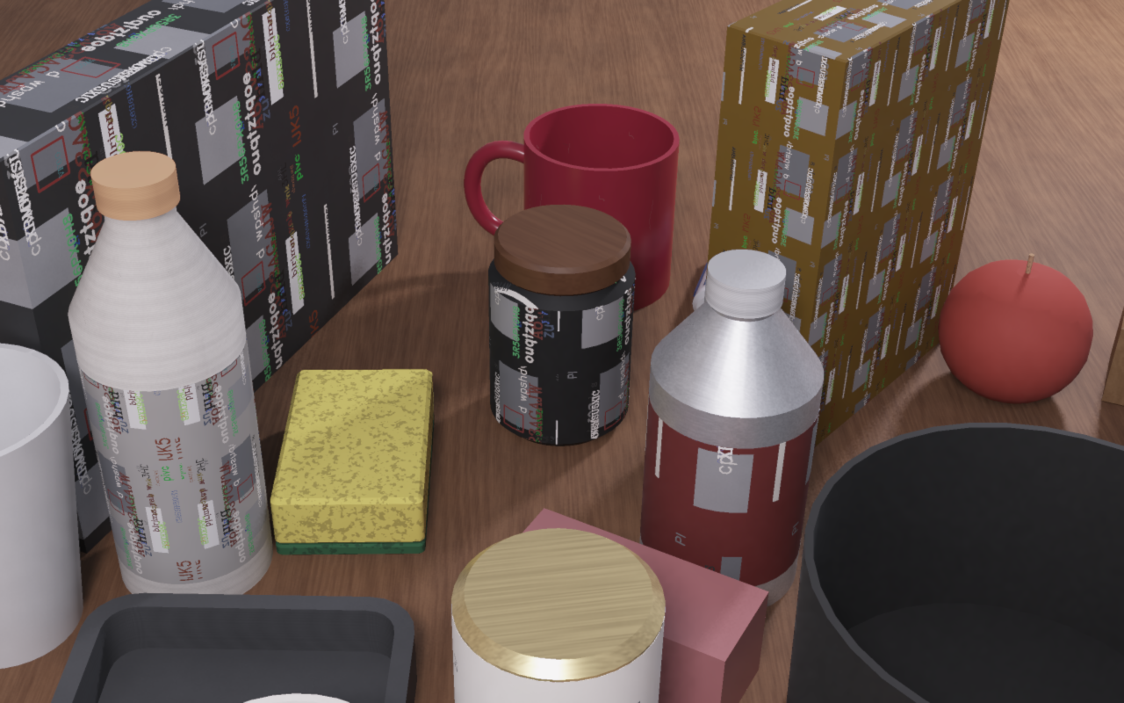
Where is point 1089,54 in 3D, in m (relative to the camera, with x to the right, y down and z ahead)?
(0.414, -0.234, 1.131)

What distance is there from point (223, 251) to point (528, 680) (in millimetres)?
330

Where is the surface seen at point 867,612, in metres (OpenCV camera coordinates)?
(0.127, 0.108, 0.597)

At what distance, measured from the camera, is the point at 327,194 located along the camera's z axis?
0.757 m

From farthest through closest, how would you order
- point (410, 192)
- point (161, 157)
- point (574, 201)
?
1. point (410, 192)
2. point (574, 201)
3. point (161, 157)

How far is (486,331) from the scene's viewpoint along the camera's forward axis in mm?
785

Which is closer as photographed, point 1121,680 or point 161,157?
point 161,157

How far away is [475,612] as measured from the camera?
17.07 inches

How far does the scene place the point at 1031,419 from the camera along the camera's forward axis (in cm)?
72.6

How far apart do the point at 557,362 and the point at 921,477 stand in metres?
0.180

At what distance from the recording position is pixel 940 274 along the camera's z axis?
0.745 meters

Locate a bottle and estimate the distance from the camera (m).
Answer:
[169,391], 0.543 m

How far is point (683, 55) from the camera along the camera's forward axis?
111.4 cm

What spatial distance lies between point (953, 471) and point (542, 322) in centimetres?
19.5

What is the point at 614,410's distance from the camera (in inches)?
27.45

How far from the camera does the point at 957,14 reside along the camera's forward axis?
64.0 cm

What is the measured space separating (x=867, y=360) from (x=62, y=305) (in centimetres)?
37.7

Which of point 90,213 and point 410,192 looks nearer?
point 90,213
